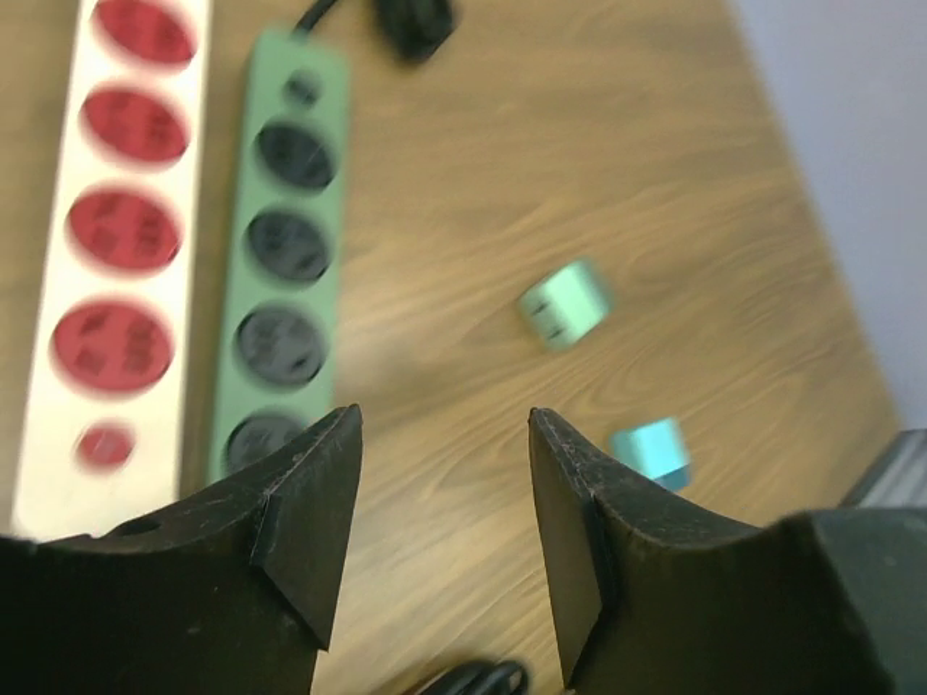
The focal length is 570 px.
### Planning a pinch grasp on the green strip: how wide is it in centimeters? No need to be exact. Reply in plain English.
Maybe 5 cm.

